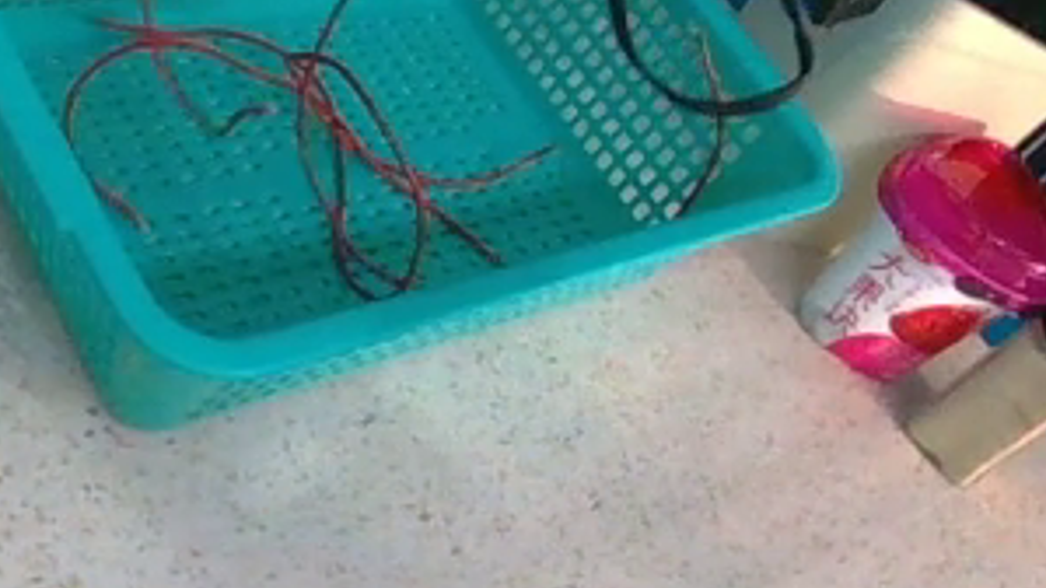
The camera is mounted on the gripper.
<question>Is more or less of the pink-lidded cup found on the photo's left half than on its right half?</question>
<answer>less</answer>
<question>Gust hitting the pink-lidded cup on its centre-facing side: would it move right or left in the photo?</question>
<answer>right</answer>
